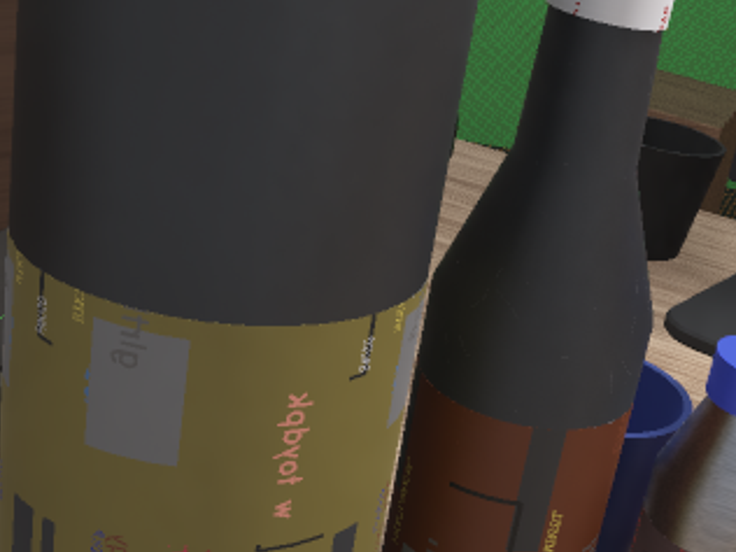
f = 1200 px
### Camera distance of point (317, 539), in mm? Return JSON.
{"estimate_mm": 266}

### Determine the distance from point (653, 66) to point (203, 117). Report lengths in mm. Return JSON.
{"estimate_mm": 117}

### Compute the depth of point (129, 525) in camera coordinates. Report lengths in mm. Return JSON.
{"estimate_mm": 254}

### Checking: how far is point (653, 66) from my camera right now, in mm? Return JSON.
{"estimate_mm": 283}

### From this vantage point, how far off is point (203, 117), in mm? Return JSON.
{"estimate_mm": 220}

